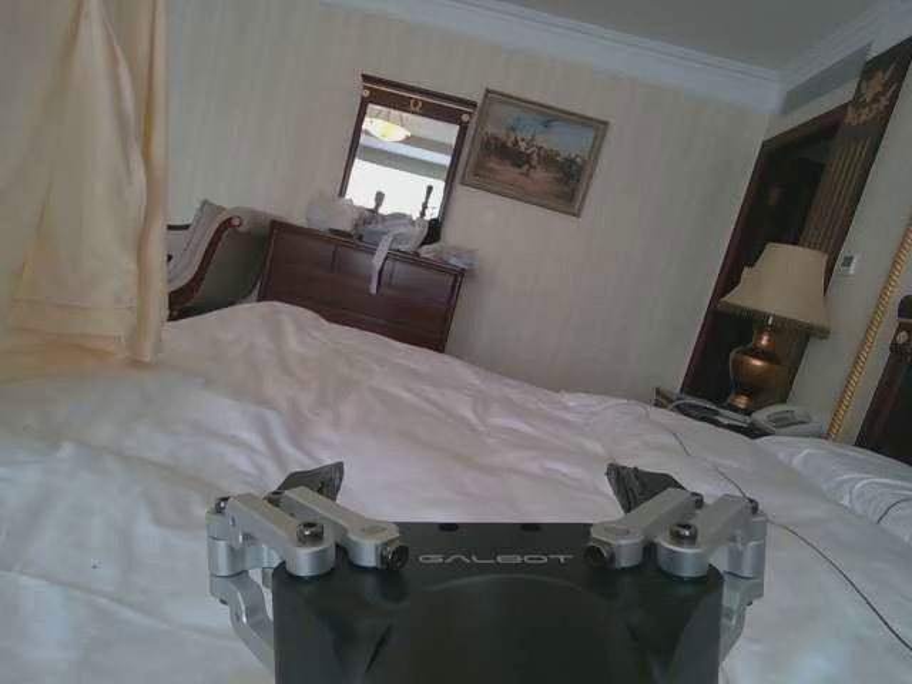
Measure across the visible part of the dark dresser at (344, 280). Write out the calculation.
Real size ≈ 114.7 cm
Edges: (266, 260), (454, 310)
Size in the image = √((454 - 266)² + (310 - 260)²) = 195 px
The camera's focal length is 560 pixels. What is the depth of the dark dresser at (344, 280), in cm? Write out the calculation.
Depth = focal length · real size / size in the image = 560 · 114.7 / 195 = 329.4 cm
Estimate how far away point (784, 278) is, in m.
2.22
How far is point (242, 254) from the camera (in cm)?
335.1
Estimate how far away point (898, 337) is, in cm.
182.4
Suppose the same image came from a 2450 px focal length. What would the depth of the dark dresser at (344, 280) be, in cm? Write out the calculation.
Depth = focal length · real size / size in the image = 2450 · 114.7 / 195 = 1441.1 cm
